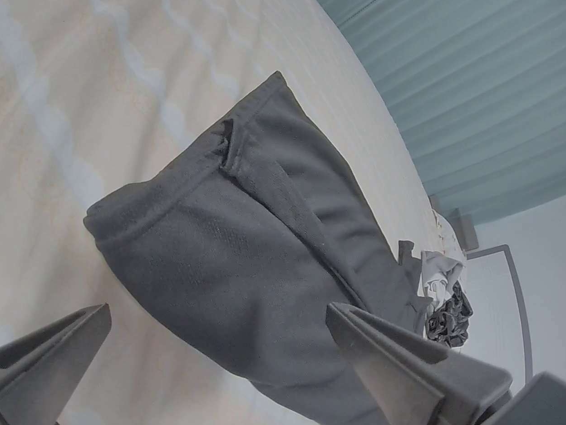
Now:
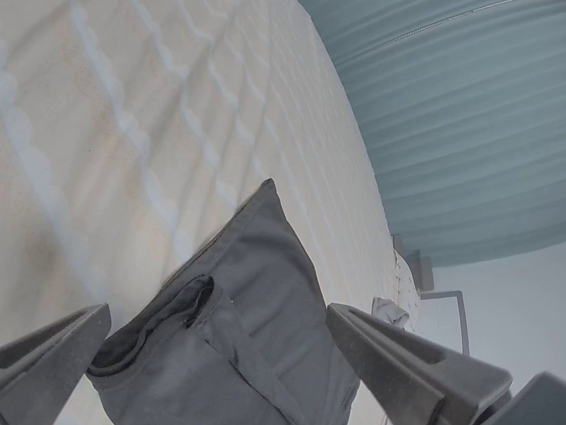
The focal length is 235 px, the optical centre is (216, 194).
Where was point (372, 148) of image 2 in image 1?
[390, 106]
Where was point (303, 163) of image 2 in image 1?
[314, 86]
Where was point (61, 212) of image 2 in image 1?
[26, 62]
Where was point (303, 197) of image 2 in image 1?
[322, 115]
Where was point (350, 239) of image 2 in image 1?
[384, 178]
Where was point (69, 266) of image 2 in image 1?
[25, 110]
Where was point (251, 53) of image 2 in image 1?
out of view
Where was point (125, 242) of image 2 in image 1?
[97, 97]
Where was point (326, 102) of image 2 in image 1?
[330, 47]
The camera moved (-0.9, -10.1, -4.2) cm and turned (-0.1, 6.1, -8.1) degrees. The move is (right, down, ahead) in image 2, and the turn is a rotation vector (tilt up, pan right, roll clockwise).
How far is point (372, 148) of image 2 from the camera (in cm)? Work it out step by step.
Same point in image 1: (390, 106)
Lens distortion: too large to triangulate
Depth by eye ≈ 142.1 cm
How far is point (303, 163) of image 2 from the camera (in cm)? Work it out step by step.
Same point in image 1: (314, 86)
Lens distortion: too large to triangulate
Depth by eye ≈ 40.4 cm
